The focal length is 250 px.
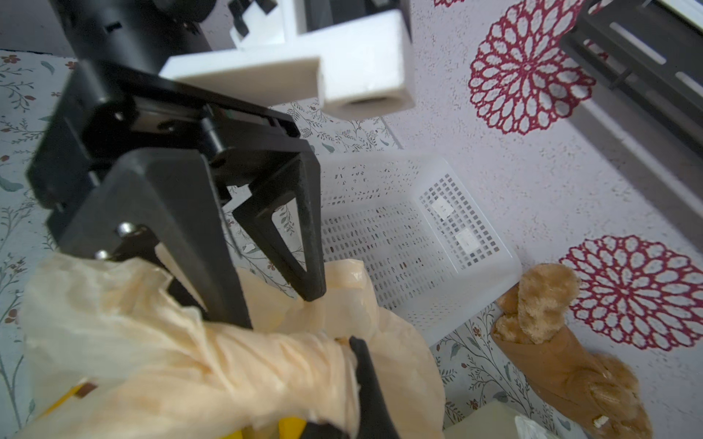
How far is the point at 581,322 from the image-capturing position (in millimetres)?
443

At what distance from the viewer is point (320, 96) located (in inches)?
3.35

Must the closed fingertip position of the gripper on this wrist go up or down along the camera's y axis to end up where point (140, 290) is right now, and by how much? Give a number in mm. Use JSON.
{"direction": "up", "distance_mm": 27}

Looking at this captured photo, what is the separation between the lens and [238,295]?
8.8cm

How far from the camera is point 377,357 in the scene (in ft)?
0.453

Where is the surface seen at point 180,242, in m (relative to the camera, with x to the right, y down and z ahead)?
(-0.052, 0.008, 0.076)

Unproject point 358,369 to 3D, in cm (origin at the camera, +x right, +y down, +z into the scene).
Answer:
(0.3, 4.5, 7.8)

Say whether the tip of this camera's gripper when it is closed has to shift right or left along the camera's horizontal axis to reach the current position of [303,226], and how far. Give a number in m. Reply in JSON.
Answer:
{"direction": "left", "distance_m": 0.027}

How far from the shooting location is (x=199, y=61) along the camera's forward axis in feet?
0.304

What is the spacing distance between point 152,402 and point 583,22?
1.535 feet

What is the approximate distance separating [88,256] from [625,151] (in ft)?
1.901

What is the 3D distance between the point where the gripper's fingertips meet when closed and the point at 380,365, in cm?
5.0

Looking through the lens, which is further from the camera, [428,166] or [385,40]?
[428,166]

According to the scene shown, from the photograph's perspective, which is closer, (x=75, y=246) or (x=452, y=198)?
(x=75, y=246)

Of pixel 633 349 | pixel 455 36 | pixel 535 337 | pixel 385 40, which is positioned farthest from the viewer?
pixel 455 36

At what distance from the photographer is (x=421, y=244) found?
1.631 feet

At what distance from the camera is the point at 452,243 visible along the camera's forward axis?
489 millimetres

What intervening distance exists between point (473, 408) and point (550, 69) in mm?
518

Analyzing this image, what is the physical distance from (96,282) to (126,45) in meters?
0.089

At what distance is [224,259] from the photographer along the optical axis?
85mm

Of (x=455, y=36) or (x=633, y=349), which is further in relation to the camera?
(x=455, y=36)

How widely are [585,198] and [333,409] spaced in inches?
20.81

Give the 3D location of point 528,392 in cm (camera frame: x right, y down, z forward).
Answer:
(30.7, 28.2, 41.7)

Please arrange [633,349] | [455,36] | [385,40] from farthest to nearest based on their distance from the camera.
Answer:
[455,36] → [633,349] → [385,40]

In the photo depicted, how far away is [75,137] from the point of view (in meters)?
0.079

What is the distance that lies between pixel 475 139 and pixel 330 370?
56.1 cm

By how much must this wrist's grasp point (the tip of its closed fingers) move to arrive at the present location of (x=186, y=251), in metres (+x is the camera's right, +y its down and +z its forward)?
(-0.051, -0.040, -0.019)
